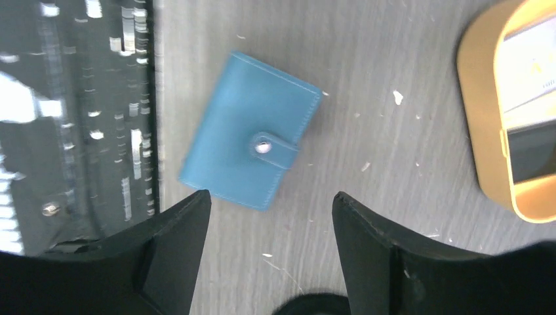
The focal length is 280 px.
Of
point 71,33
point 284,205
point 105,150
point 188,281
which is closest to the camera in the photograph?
point 188,281

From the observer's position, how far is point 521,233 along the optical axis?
30.5 cm

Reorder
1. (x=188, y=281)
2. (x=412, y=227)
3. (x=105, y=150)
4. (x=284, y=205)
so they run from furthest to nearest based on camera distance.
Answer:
(x=412, y=227) > (x=284, y=205) > (x=105, y=150) > (x=188, y=281)

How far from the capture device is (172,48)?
0.662 ft

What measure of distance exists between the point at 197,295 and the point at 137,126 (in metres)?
0.173

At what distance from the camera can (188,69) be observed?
0.208 m

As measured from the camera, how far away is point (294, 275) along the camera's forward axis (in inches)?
11.21

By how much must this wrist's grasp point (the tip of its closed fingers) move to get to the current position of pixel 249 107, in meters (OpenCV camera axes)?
(-0.015, -0.055, 0.049)

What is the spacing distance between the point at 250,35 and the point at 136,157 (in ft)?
0.425

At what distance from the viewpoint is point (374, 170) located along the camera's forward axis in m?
0.256

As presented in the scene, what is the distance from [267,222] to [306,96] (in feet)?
0.398

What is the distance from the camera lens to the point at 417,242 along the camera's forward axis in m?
0.078

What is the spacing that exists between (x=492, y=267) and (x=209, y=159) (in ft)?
0.601

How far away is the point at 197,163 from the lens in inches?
8.18

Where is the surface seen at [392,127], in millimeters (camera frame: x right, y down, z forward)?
(102, -29, 244)

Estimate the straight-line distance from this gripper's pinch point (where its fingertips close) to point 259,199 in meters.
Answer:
0.075

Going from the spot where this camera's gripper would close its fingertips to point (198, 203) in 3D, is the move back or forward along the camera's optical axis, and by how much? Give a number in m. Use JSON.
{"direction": "back", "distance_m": 0.021}

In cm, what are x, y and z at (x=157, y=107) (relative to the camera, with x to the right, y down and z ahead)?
(-8.9, -4.0, 21.4)

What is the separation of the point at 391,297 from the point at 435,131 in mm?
217

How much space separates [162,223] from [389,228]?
0.075 meters

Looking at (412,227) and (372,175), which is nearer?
(372,175)

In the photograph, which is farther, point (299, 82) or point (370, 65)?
point (370, 65)

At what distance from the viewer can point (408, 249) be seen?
7.0cm

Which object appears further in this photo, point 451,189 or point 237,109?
point 451,189

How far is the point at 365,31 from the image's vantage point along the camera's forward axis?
0.215 meters

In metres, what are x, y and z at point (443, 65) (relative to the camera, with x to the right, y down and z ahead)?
(0.139, -0.079, 0.232)

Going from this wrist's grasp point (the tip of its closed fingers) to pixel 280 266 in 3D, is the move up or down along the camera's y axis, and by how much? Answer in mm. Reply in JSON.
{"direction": "down", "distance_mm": 85}
